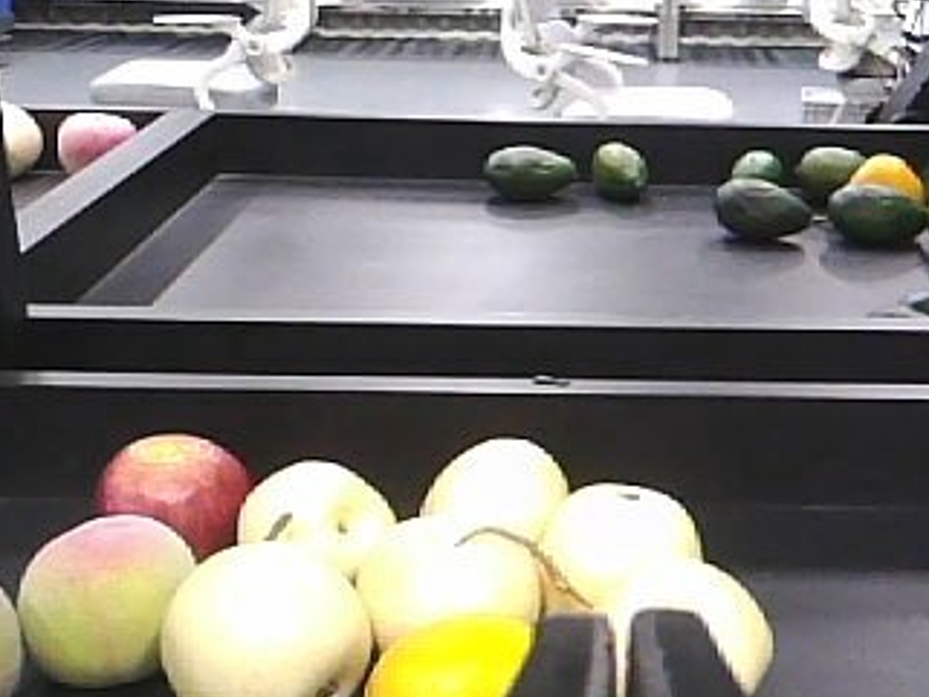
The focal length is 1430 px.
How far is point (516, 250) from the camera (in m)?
1.337
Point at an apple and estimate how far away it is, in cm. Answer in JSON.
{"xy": [99, 585], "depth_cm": 63.1}
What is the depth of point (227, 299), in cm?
115.6
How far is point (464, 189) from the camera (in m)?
1.556
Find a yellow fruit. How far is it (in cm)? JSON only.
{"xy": [438, 686], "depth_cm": 56.2}
